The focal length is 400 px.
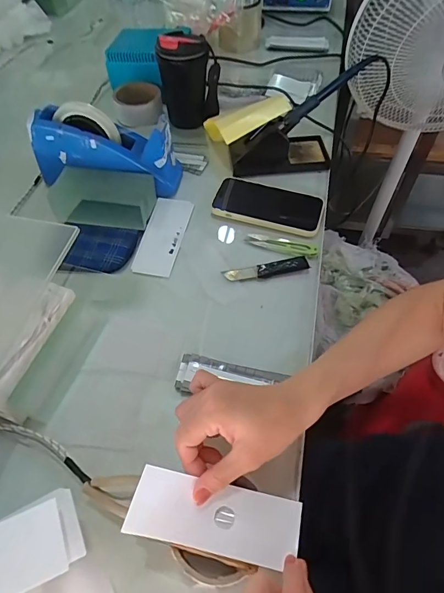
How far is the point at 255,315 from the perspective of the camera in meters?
0.514

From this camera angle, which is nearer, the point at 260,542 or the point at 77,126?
the point at 260,542

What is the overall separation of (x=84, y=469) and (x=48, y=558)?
0.094 m

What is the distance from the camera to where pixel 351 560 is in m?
0.442

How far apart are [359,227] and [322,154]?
1014mm

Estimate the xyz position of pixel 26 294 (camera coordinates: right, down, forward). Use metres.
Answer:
(-0.217, -0.002, 0.447)

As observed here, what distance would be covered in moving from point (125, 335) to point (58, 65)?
0.824m

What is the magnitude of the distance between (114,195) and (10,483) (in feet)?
1.218

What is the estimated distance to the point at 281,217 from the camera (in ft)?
1.935

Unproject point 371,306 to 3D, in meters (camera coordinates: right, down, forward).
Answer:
(0.385, 0.025, 1.039)

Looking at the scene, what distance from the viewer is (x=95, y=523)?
1.230ft

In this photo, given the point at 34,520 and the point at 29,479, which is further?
the point at 29,479

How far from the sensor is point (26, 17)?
3.028ft

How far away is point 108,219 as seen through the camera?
0.585m

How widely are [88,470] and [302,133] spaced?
0.627 meters

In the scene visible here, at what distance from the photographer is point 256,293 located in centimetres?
52.8

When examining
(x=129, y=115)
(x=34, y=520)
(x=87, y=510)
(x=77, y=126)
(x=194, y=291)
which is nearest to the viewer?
(x=34, y=520)

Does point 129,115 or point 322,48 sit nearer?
point 129,115

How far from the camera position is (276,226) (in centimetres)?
58.6

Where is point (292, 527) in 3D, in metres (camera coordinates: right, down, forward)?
(0.059, 0.192, 0.335)

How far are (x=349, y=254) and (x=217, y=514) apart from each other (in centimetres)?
88.0

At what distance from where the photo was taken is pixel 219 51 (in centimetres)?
89.5

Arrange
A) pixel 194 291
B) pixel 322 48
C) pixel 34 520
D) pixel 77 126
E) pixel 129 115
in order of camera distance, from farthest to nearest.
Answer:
pixel 322 48, pixel 129 115, pixel 77 126, pixel 194 291, pixel 34 520
